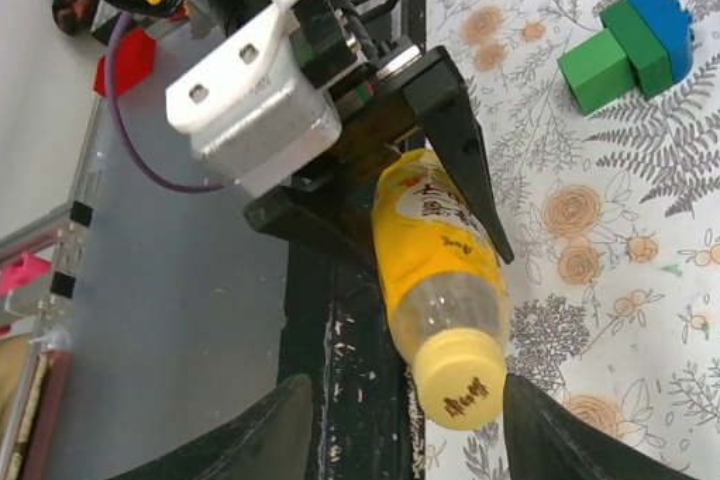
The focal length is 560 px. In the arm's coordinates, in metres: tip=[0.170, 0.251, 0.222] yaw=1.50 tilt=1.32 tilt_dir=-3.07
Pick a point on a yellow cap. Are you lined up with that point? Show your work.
Yellow cap: pixel (458, 366)
Going straight down, the gripper lands at: (462, 413)
Gap right in the picture ~ 0.004 m
Gap up in the picture ~ 0.012 m
Picture right, in the arm's axes = (cos(yaw), sin(yaw)) = (cos(1.50), sin(1.50)) = (0.071, 0.997)
Picture up, in the arm's axes = (-sin(yaw), cos(yaw)) = (-0.997, 0.071)
Move = gap right * picture right + gap up * picture up = 0.004 * (0.071, 0.997) + 0.012 * (-0.997, 0.071) = (-0.012, 0.005) m
Target = tip + move = (0.170, 0.251) + (-0.012, 0.005) = (0.158, 0.256) m
Length of the move = sqrt((-0.012)**2 + 0.005**2) = 0.013 m
Lined up (within 0.02 m)? 0.013 < 0.02, so yes
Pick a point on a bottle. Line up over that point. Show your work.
Bottle: pixel (438, 266)
Going straight down, the gripper lands at: (462, 413)
Gap right in the picture ~ -0.011 m
Gap up in the picture ~ 0.059 m
Picture right, in the arm's axes = (cos(yaw), sin(yaw)) = (cos(1.50), sin(1.50)) = (0.071, 0.997)
Picture up, in the arm's axes = (-sin(yaw), cos(yaw)) = (-0.997, 0.071)
Move = gap right * picture right + gap up * picture up = -0.011 * (0.071, 0.997) + 0.059 * (-0.997, 0.071) = (-0.060, -0.007) m
Target = tip + move = (0.170, 0.251) + (-0.060, -0.007) = (0.110, 0.244) m
Length of the move = sqrt((-0.060)**2 + (-0.007)**2) = 0.060 m
Lined up to begin with (within 0.02 m)? 0.060 >= 0.02, so no
